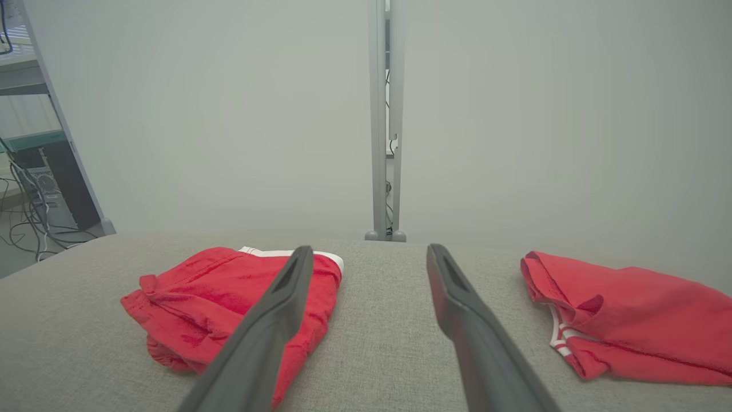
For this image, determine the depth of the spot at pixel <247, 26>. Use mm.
The spot at pixel <247, 26> sits about 649 millimeters away.
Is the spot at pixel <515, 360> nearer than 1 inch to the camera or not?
No.
